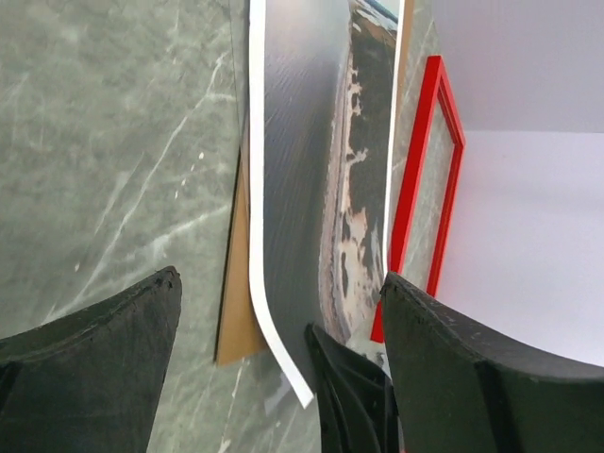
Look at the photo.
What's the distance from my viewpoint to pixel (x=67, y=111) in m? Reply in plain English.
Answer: The depth is 0.171 meters.
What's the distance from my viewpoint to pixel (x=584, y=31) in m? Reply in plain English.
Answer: The depth is 0.576 meters.
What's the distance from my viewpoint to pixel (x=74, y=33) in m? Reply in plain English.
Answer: The depth is 0.169 meters.
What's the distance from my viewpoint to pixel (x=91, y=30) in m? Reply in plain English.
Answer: The depth is 0.175 meters.
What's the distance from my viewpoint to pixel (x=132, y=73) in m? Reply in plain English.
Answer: The depth is 0.195 meters.
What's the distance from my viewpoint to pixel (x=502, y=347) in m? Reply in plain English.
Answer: The depth is 0.080 meters.
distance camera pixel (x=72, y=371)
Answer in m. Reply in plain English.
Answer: Close to 0.076 meters.
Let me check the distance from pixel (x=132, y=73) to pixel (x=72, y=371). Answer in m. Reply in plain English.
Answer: Approximately 0.161 meters.
